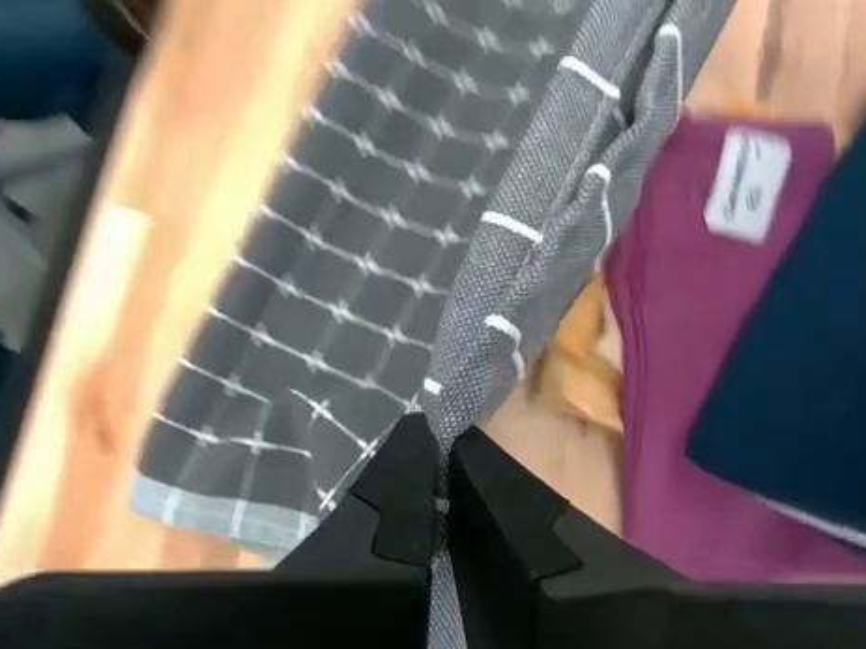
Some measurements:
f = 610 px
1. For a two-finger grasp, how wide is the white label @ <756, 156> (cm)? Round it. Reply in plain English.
The width across the white label @ <756, 156> works out to 4 centimetres.
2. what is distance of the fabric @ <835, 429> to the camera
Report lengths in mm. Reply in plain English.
Measured from the camera, the fabric @ <835, 429> is 279 millimetres away.
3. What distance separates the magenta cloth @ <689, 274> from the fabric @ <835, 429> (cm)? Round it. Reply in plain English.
A straight line from the magenta cloth @ <689, 274> to the fabric @ <835, 429> would be 10 centimetres long.
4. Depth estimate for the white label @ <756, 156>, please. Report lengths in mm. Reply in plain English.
The distance from the camera to the white label @ <756, 156> is 303 millimetres.
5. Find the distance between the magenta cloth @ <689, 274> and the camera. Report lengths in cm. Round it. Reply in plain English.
The magenta cloth @ <689, 274> is at a depth of 30 centimetres.
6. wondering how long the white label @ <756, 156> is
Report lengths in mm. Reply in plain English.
In real life, the white label @ <756, 156> is about 57 millimetres long.
